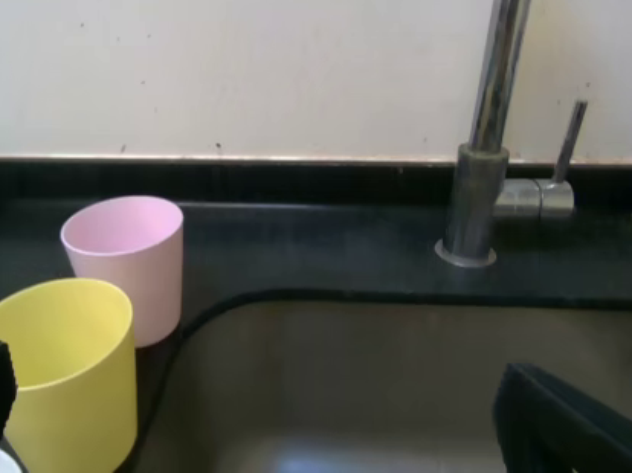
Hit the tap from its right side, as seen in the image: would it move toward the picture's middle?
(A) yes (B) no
A
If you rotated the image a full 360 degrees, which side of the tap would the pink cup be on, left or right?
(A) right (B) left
B
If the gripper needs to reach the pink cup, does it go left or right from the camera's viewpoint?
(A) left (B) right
A
